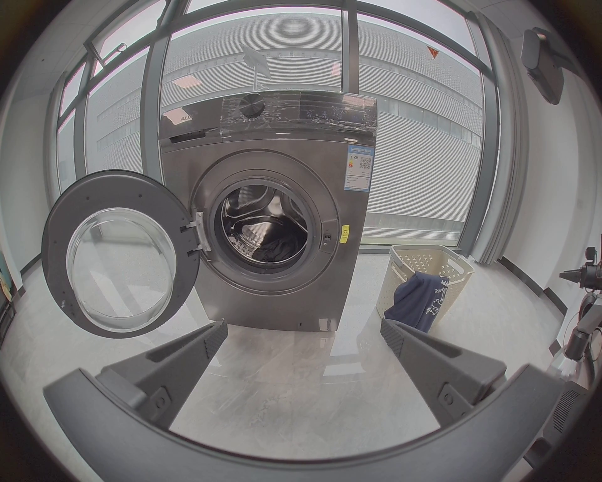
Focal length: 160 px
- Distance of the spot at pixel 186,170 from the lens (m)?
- 0.372 metres or so.
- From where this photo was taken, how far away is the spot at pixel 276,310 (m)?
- That's 0.587 metres.
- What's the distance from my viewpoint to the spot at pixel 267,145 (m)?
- Looks like 0.346 metres.
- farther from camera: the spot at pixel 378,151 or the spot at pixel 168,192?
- The farther one is the spot at pixel 378,151.
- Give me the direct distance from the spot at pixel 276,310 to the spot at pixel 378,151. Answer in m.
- Just about 1.206 metres.
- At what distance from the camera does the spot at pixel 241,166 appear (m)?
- The depth is 0.377 metres.
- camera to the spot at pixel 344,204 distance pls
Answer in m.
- Roughly 0.407 metres from the viewpoint.
